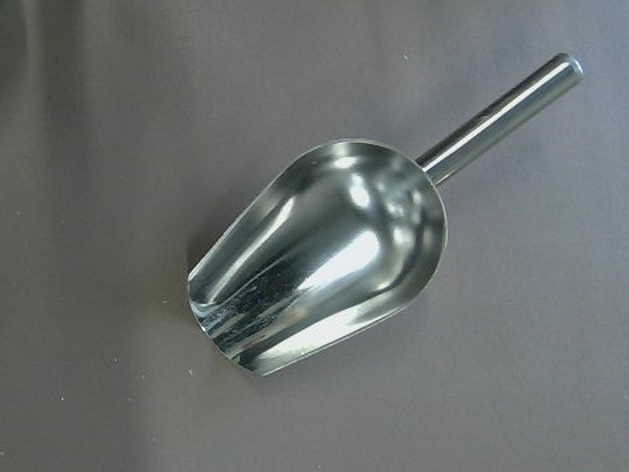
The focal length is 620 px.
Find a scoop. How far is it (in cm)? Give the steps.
Pixel: (321, 259)
Opposite edges: (340, 142), (441, 253)
Size in the image = √((441 − 340)² + (253 − 142)²) = 150 px
Actual size ≈ 7.9 cm
Distance from the camera = focal length × actual size / size in the image = 620 × 7.9 / 150 = 32.7 cm
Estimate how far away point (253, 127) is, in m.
0.362
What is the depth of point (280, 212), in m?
0.335
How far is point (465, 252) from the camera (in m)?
0.362
